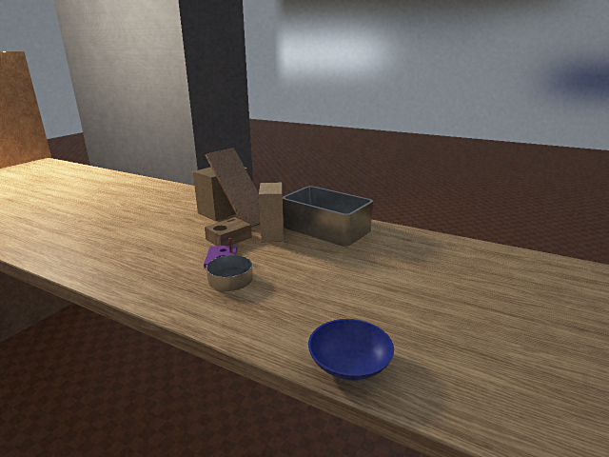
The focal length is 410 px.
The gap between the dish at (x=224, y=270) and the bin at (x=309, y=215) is 7.4 inches.
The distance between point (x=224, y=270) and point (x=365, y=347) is 12.2 inches.
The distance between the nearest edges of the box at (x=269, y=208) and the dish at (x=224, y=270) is 4.5 inches.
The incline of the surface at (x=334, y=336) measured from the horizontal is 44°.
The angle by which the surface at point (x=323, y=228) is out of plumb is 0°.
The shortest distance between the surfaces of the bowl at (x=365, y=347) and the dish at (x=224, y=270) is 7.4 inches.
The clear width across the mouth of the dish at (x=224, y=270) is 3.0 inches.
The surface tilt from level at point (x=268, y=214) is 90°.
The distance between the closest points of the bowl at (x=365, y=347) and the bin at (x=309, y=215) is 11.2 inches.
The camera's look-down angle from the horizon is 24°.
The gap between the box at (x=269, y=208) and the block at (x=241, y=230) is 0.8 inches.
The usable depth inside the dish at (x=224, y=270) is 0.9 inches.
